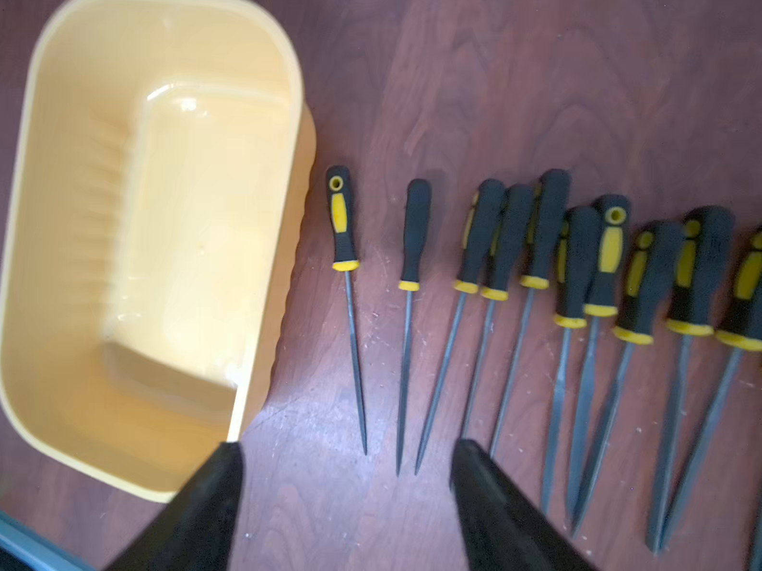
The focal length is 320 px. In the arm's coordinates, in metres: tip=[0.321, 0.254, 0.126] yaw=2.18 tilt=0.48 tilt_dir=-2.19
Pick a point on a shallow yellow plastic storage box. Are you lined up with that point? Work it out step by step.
Shallow yellow plastic storage box: pixel (165, 154)
Where the gripper would land: (383, 362)
Error right in the picture ≈ -0.155 m
Error up in the picture ≈ 0.130 m
Picture right, in the arm's axes = (cos(yaw), sin(yaw)) = (cos(2.18), sin(2.18)) = (-0.572, 0.820)
Picture up, in the arm's axes = (-sin(yaw), cos(yaw)) = (-0.820, -0.572)
Move = error right × picture right + error up × picture up = -0.155 × (-0.572, 0.820) + 0.130 × (-0.820, -0.572) = (-0.018, -0.201) m
Target = tip + move = (0.321, 0.254) + (-0.018, -0.201) = (0.303, 0.053) m
Length of the move = √((-0.018)² + (-0.201)²) = 0.202 m
Lined up (within 0.02 m)? 0.202 ≥ 0.02, so no
